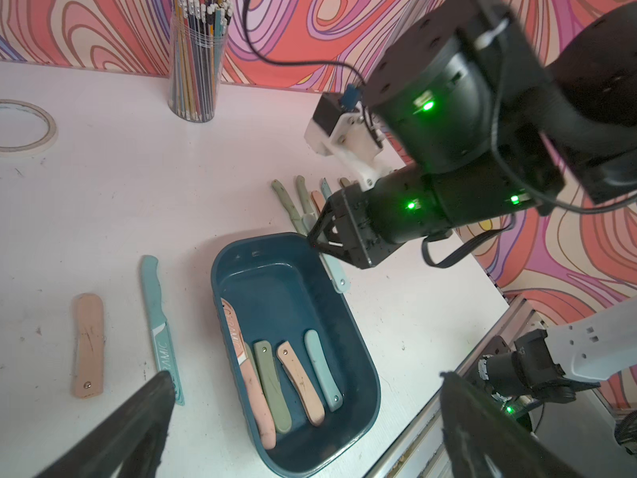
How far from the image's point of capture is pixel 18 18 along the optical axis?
361mm

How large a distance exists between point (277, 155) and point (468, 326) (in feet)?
1.633

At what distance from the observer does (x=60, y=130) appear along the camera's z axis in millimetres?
357

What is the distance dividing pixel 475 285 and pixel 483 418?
63.7cm

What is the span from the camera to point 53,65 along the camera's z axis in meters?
0.413

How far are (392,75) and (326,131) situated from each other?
0.113 meters

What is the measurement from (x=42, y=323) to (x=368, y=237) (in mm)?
332

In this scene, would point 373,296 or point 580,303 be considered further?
point 580,303

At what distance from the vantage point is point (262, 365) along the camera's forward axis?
0.322 m

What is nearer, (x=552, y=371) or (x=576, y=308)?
(x=552, y=371)

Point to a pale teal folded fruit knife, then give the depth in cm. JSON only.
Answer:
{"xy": [336, 273], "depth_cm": 36.6}

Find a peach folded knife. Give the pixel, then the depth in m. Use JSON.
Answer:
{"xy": [87, 342], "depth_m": 0.262}

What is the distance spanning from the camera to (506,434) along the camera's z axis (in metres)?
0.069

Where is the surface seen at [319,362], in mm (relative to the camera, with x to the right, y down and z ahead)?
(0, 151, 354)

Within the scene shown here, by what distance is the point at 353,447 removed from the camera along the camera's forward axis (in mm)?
335

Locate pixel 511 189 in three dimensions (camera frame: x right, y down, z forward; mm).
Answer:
(111, -27, 161)

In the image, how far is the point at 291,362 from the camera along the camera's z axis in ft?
1.106

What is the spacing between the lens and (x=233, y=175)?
0.463 metres
